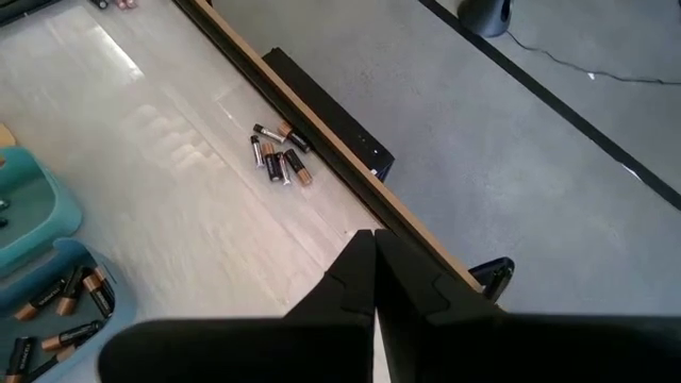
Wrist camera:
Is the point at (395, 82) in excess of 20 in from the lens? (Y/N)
Y
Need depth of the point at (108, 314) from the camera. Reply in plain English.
Seen from the camera, the point at (108, 314) lies at a depth of 13.9 in.
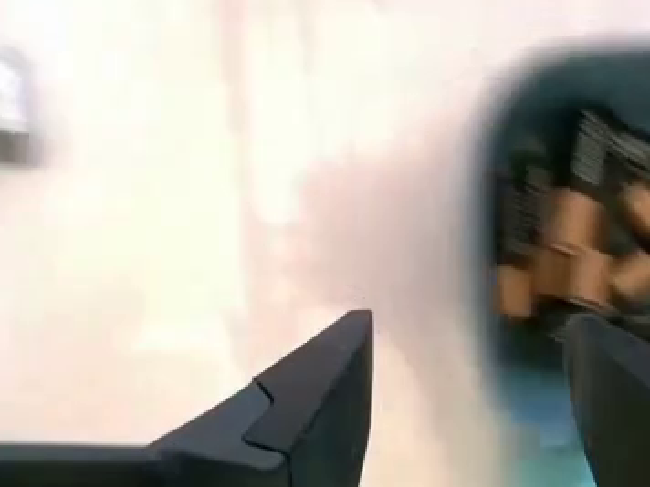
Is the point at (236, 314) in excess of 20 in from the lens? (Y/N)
N
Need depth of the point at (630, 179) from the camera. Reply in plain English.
Seen from the camera, the point at (630, 179) lies at a depth of 7.2 in.
